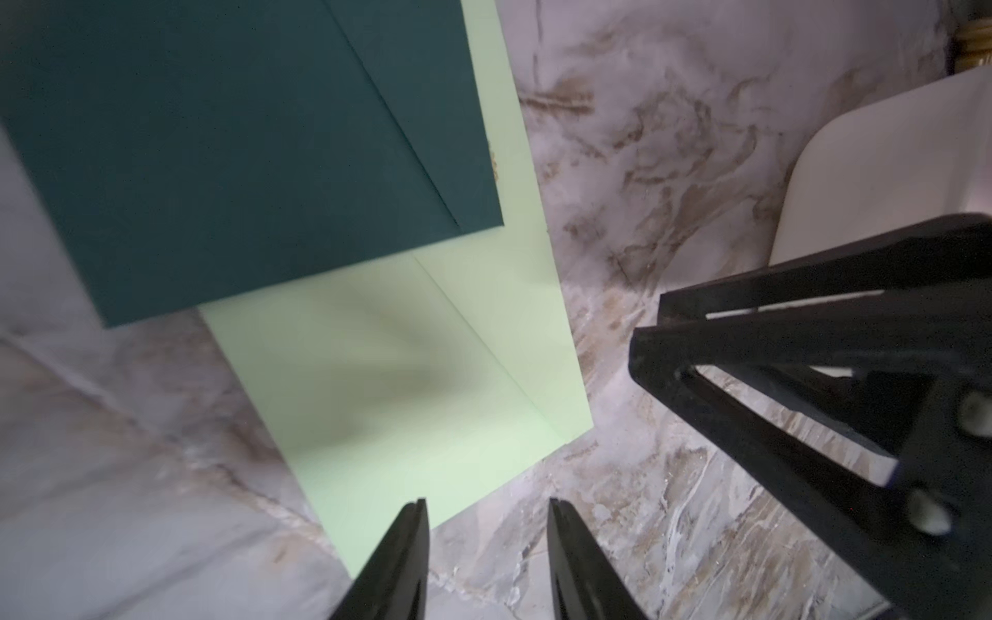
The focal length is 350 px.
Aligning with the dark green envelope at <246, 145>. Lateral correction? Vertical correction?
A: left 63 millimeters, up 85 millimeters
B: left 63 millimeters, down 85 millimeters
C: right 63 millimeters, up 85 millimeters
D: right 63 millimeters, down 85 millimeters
A: left 63 millimeters, up 85 millimeters
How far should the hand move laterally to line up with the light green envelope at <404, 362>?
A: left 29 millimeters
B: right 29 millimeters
A: left 29 millimeters
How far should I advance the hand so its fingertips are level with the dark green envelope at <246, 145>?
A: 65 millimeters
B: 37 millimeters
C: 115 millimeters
B: 37 millimeters
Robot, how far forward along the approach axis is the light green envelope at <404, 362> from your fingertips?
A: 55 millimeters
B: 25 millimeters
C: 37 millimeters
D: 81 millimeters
C: 37 millimeters
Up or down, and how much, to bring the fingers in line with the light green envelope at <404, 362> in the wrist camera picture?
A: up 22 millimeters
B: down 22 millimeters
A: up 22 millimeters
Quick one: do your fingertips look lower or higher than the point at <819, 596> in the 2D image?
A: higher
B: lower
A: higher
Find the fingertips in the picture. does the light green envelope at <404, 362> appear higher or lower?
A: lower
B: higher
B: higher
